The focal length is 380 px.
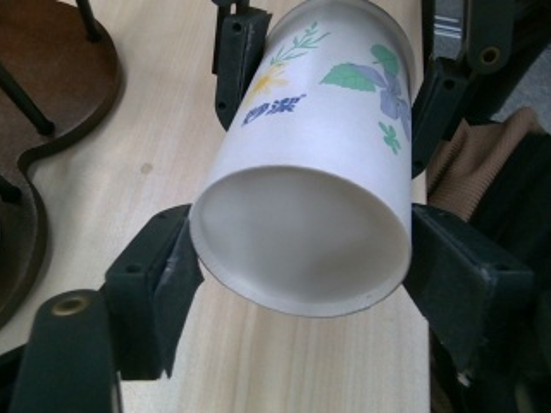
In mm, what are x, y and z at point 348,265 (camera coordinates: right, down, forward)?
(18, 15, 92)

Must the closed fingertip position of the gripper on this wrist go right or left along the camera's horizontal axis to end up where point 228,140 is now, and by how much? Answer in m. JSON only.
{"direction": "left", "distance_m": 0.018}

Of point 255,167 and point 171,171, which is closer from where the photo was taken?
point 255,167

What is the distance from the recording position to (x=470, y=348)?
6.8 cm

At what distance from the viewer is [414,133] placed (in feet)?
0.39

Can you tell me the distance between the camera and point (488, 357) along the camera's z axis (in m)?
0.07

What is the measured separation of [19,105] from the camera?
6.34 inches

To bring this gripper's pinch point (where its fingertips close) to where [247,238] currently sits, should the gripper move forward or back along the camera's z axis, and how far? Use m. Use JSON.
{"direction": "back", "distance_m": 0.021}

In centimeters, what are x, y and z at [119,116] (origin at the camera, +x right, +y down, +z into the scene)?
(-8.6, -5.0, 20.4)

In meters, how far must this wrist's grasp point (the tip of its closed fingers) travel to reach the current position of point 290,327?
0.07

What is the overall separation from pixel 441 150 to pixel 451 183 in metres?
0.03

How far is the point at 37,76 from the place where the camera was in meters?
0.19

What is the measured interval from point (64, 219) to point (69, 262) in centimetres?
2.2

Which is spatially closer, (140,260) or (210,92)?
(140,260)

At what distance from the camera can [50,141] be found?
7.14 inches

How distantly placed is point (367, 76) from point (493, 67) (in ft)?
0.12

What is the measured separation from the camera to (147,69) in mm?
219

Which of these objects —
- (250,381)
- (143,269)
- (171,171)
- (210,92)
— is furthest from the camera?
(210,92)

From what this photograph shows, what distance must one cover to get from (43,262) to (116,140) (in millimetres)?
71

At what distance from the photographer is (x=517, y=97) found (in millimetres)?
1162

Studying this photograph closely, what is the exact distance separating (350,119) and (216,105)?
61mm

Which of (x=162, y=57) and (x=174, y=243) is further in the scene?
(x=162, y=57)

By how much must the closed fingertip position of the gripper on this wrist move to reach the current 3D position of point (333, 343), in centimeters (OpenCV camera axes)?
(1.9, 5.4, 5.5)

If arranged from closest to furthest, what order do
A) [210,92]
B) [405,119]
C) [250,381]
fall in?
[405,119]
[250,381]
[210,92]

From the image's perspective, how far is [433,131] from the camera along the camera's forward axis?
11.6 centimetres

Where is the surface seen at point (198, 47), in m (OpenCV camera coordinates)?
(-0.048, -0.099, 0.230)

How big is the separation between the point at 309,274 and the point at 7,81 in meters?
0.15
